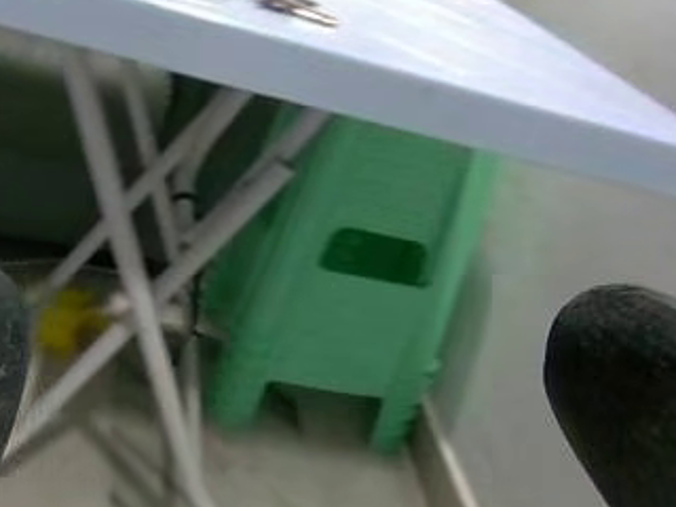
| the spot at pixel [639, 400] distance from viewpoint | 3.6 in |
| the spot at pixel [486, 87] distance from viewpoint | 25.0 in |
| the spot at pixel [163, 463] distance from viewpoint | 46.8 in |
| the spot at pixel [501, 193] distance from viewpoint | 52.7 in |
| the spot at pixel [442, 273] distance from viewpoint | 50.4 in |
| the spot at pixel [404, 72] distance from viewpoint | 23.6 in |
